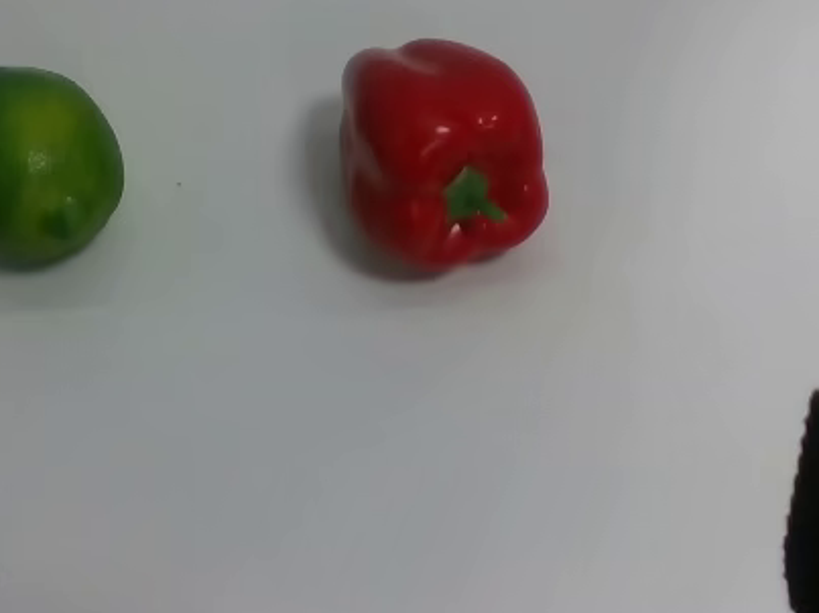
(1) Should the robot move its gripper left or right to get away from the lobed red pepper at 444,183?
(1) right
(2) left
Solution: 2
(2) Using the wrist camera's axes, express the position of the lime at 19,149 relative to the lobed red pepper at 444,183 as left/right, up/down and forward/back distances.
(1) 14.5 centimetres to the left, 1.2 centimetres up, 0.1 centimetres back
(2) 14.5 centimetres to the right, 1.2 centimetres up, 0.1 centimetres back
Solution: 1
